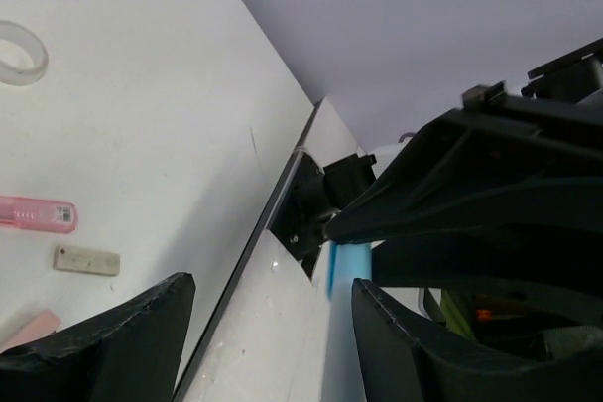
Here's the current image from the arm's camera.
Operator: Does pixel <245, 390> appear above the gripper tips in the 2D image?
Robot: no
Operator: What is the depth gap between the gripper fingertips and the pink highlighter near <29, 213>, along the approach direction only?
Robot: 132 mm
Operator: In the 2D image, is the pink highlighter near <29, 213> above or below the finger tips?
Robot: above
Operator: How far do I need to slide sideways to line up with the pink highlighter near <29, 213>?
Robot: 203 mm to the left
